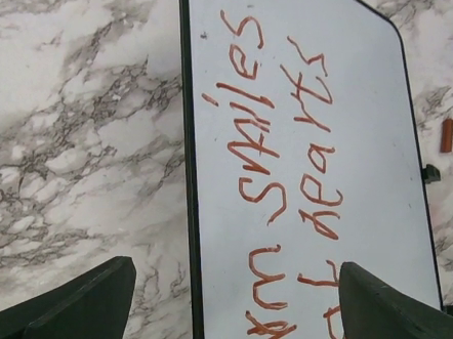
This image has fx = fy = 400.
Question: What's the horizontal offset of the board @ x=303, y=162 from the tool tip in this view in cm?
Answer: right: 5 cm

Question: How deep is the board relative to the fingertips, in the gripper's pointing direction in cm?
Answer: approximately 16 cm

